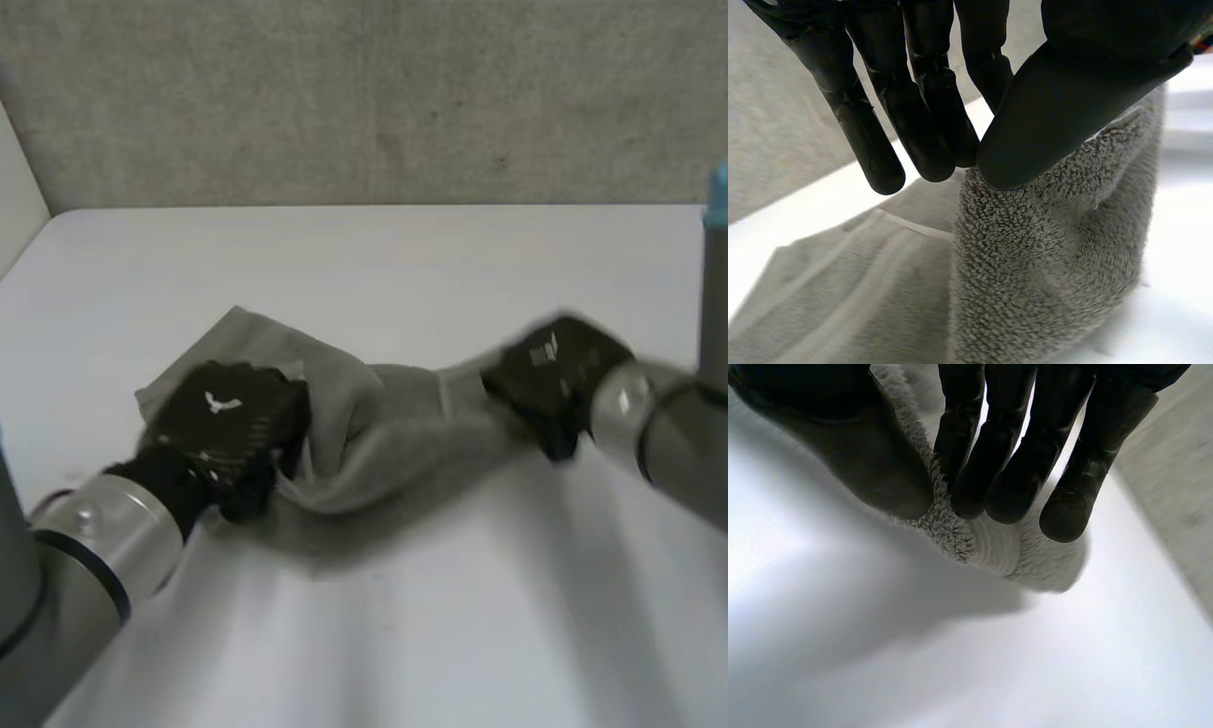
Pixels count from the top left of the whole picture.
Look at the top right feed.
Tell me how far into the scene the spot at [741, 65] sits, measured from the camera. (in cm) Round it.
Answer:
56 cm
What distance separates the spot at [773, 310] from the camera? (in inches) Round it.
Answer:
14 in
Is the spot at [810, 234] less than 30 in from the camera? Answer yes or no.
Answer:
Yes
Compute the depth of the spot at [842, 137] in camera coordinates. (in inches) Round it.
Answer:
28 in
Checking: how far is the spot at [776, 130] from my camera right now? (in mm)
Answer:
620 mm
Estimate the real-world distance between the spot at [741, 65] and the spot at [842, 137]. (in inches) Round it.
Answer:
9 in
